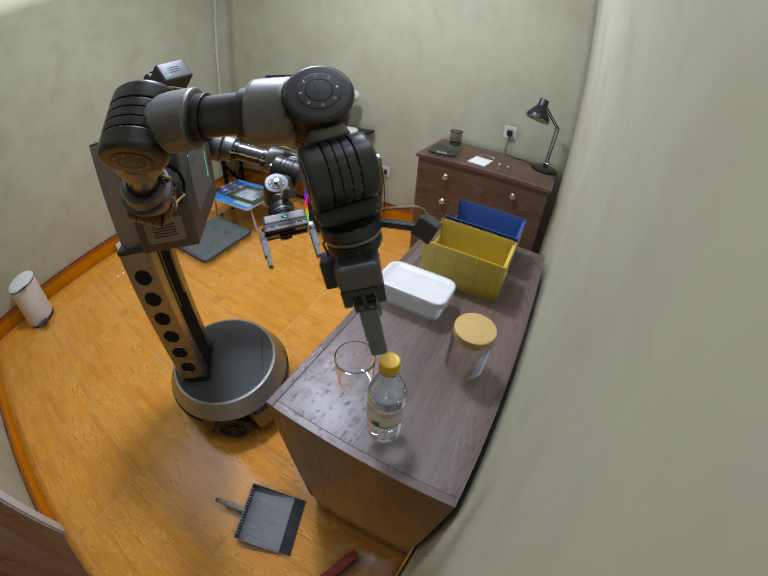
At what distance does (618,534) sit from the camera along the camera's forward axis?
7.6 cm

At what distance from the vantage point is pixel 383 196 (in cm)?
274.0

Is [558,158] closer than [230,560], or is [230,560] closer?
[230,560]

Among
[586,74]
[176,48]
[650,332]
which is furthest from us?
[176,48]

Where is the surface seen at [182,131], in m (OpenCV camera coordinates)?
(-0.219, -0.170, 0.303)

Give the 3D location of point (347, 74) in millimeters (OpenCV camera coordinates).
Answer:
(-276, -1612, 2246)

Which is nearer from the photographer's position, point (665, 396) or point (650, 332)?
point (665, 396)

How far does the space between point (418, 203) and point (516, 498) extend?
199.7cm

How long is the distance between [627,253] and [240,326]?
1.559 meters

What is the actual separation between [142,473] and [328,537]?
0.872 m

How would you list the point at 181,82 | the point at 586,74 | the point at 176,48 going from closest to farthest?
the point at 181,82 → the point at 586,74 → the point at 176,48

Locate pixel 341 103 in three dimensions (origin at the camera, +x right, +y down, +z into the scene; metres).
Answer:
(-0.042, -0.182, 0.305)

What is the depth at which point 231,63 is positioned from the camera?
8.692 ft

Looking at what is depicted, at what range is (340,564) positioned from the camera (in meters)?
0.914

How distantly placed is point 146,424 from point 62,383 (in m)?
0.769

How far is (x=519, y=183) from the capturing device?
168.6 centimetres

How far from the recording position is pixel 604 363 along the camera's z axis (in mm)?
180

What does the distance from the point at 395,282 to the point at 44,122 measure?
9.066 ft

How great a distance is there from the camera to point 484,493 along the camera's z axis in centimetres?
37.7

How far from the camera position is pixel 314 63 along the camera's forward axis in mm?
2305

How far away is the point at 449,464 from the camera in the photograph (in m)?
0.565

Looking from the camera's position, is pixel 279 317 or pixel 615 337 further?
pixel 279 317

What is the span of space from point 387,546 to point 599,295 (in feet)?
4.041
